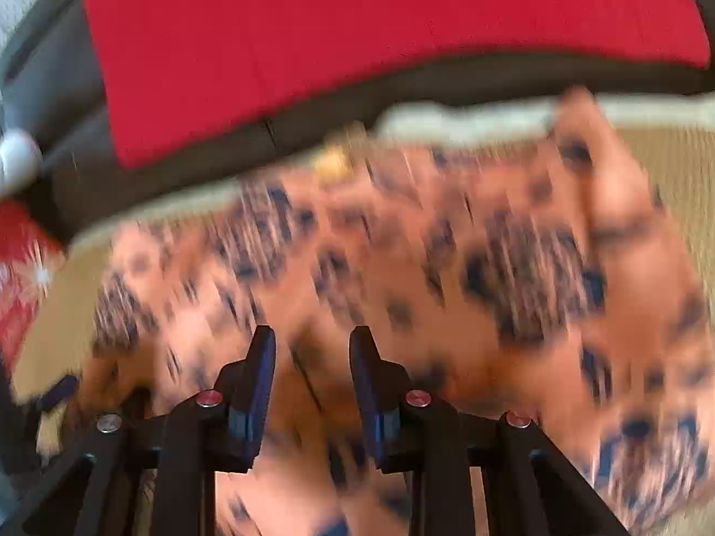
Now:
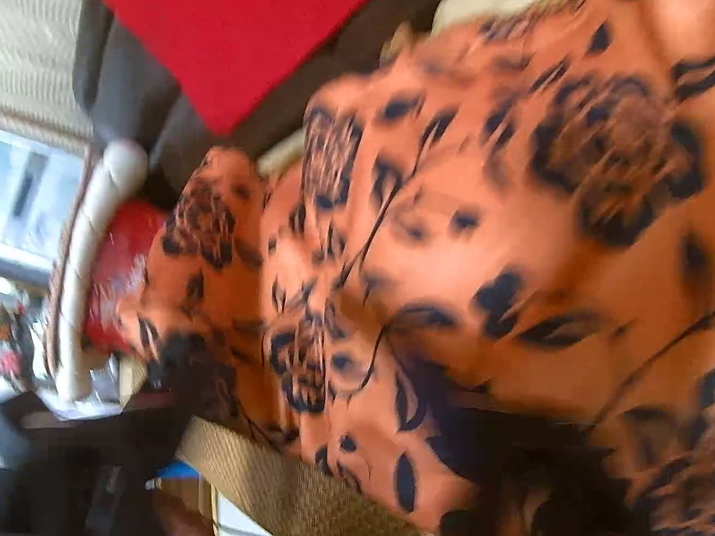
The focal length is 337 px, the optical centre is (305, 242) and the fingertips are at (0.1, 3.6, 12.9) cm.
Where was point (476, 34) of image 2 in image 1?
[431, 162]
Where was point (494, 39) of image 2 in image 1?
[449, 172]
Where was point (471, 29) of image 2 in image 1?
[426, 154]
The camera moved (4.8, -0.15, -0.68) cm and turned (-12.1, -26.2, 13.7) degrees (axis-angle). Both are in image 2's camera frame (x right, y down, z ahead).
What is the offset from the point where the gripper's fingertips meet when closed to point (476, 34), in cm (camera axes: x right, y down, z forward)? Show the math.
Same point in image 1: (431, 162)
Lens distortion: too large to triangulate
Depth ≈ 14.8 cm
Right of the camera ≈ 9.8 cm
Down from the camera ≈ -12.0 cm
From the fingertips = (right, down, depth) - fingertips = (9.8, -12.0, 14.8) - (0.1, 3.6, 12.9) = (9.7, -15.6, 1.9) cm
Between the fingers? no
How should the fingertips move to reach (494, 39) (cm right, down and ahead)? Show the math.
Same point in image 1: (449, 172)
Lens distortion: too large to triangulate
Depth ≈ 13.8 cm
Right of the camera ≈ 10.4 cm
Down from the camera ≈ -11.1 cm
From the fingertips = (right, down, depth) - fingertips = (10.4, -11.1, 13.8) - (0.1, 3.6, 12.9) = (10.3, -14.7, 0.9) cm
Between the fingers? no
